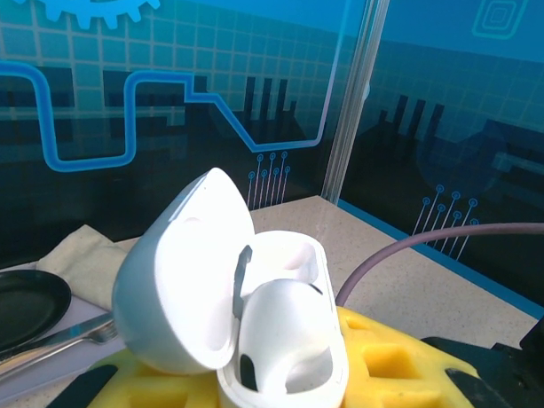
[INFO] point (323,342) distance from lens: 6.1cm
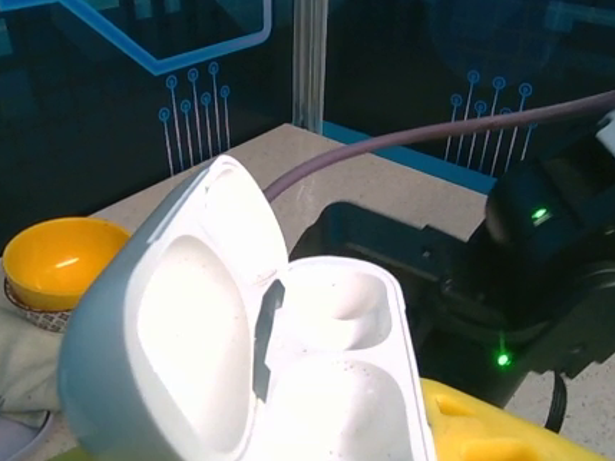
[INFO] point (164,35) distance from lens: 68.0cm
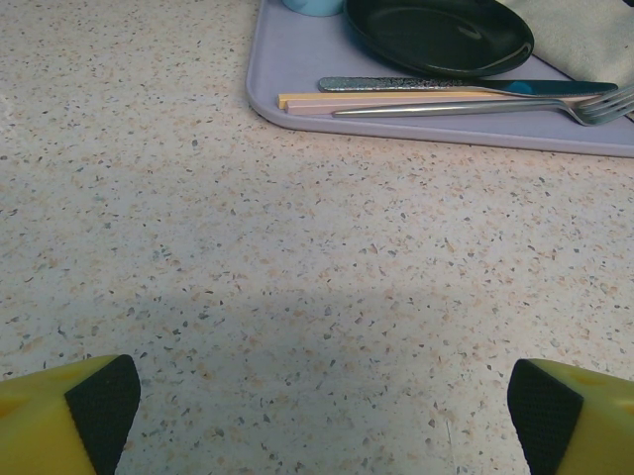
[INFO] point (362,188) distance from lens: 21.7cm
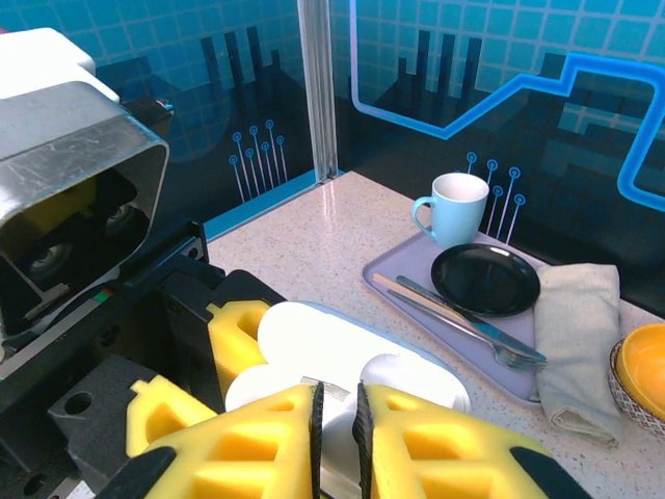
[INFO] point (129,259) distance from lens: 13.3cm
